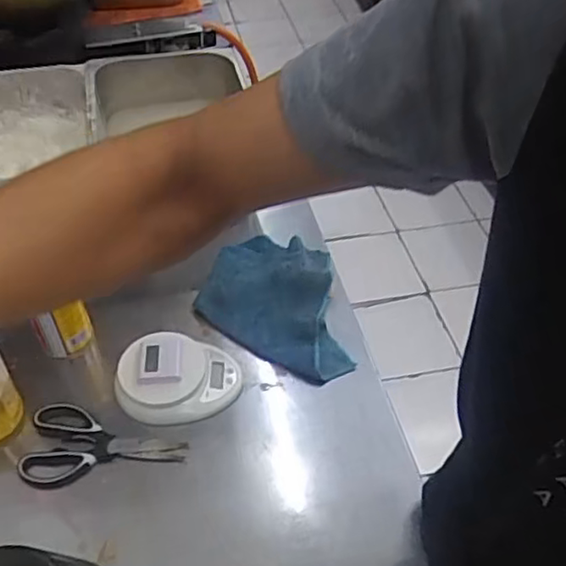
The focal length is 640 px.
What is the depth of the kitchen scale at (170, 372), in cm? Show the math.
Edges: (113, 380), (242, 380)
Physical size across the line of sight: about 15.9 cm
Size in the image = 242 - 113 = 129 px
Depth = focal length * physical size / size in the image = 640 * 15.9 / 129 = 78.9 cm
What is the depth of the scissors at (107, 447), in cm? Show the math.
Edges: (35, 411), (183, 461)
Physical size across the line of sight: about 18.1 cm
Size in the image = sqrt((183 - 35)^2 + (461 - 411)^2) = 156 px
Depth = focal length * physical size / size in the image = 640 * 18.1 / 156 = 74.3 cm
